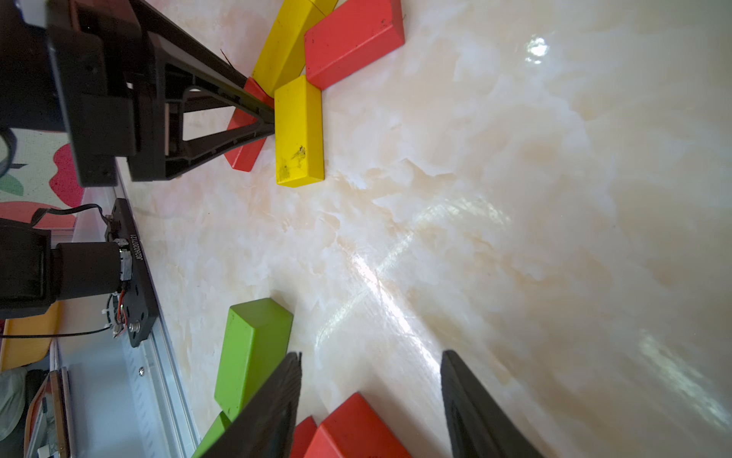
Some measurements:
how far till the fingertips are even with the yellow block at <298, 107>
=> About 0.109 m, forward only.
For a straight-on approach to the yellow block at <298, 107>, what lateral and vertical repositioning does the gripper need first?
=> Move the gripper 0.044 m to the left and 0.076 m up.
What's the left-right and up-down distance between where the gripper is pointing and the red slanted block at <352, 434>?
=> About 0.008 m to the left and 0.051 m down.
